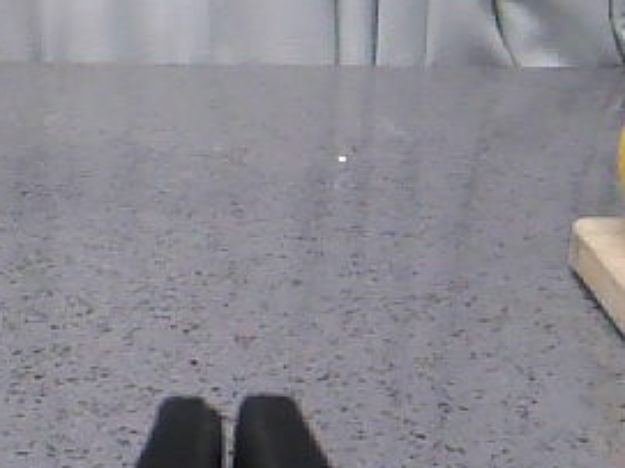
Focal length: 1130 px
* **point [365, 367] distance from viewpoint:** 14 inches.
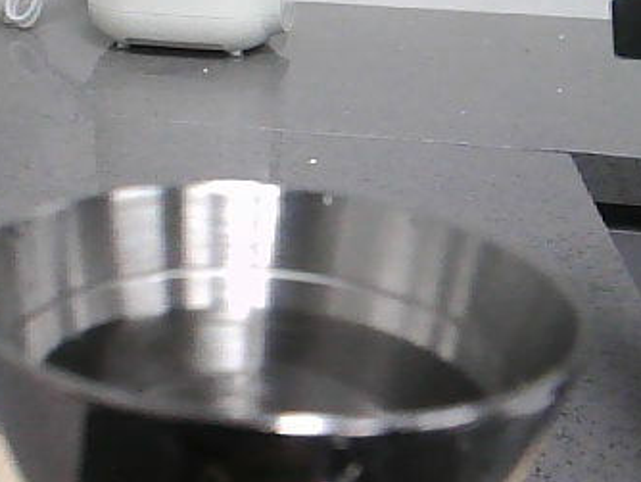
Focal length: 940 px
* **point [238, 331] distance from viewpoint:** 5 inches.
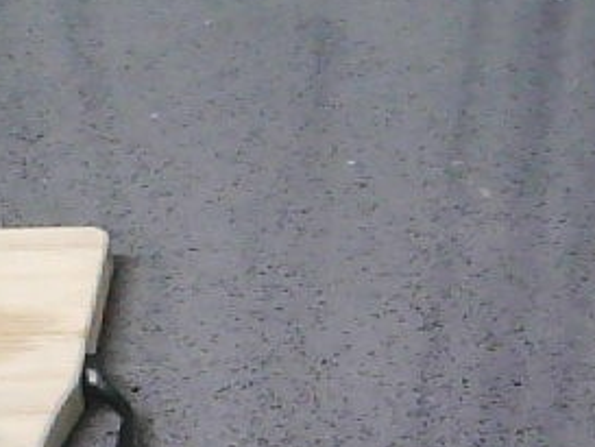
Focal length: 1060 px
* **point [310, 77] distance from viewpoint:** 25 inches.
